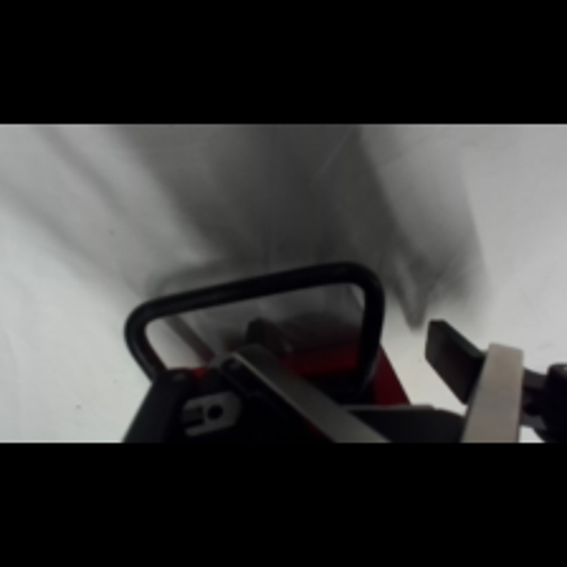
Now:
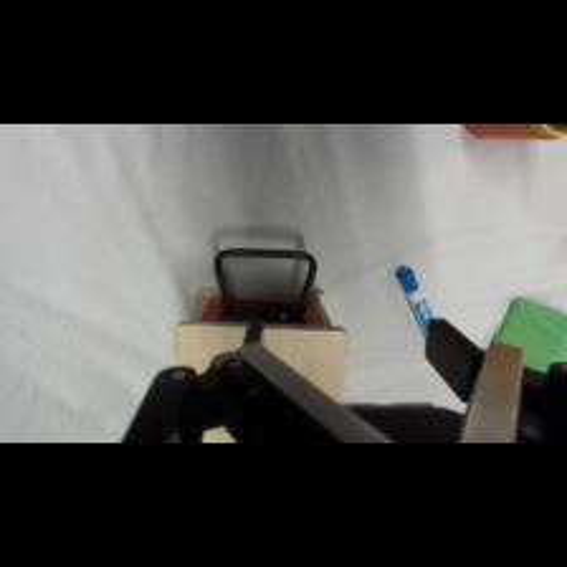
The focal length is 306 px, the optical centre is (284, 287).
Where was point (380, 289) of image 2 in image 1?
hidden
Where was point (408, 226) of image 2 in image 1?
out of view
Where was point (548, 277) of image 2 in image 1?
out of view
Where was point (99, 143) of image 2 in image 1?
out of view
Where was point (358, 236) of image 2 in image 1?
hidden
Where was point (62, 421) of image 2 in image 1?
out of view
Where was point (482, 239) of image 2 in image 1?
out of view
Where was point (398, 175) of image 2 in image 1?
out of view
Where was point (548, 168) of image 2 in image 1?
out of view
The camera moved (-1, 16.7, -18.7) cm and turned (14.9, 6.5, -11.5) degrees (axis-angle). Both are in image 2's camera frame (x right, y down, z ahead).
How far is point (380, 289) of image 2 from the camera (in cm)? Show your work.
In image 1: hidden, so can't triangulate
Depth ≈ 38.5 cm
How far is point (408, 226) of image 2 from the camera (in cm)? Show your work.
In image 1: out of view, so can't triangulate
Depth ≈ 36.4 cm
